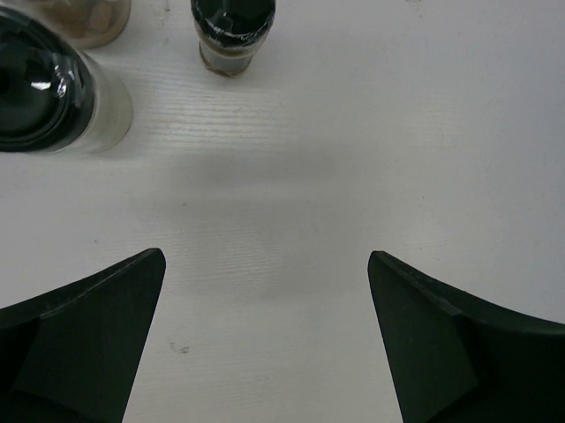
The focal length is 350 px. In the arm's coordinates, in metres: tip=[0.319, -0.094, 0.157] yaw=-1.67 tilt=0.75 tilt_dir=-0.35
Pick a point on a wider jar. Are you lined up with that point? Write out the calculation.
Wider jar: at (62, 103)
Spot straight below the gripper: (235, 210)
Offset right in the image ≈ -0.087 m
Offset up in the image ≈ 0.067 m
Image right, in the arm's axes = (cos(yaw), sin(yaw)) = (cos(-1.67), sin(-1.67)) = (-0.099, -0.995)
Image up, in the arm's axes = (-sin(yaw), cos(yaw)) = (0.995, -0.099)
Move = offset right · image right + offset up · image up = -0.087 · (-0.099, -0.995) + 0.067 · (0.995, -0.099) = (0.075, 0.080) m
Target = tip + move = (0.319, -0.094) + (0.075, 0.080) = (0.394, -0.014) m
Length of the move = √(0.075² + 0.080²) = 0.110 m
Lined up (within 0.02 m)? 0.110 ≥ 0.02, so no
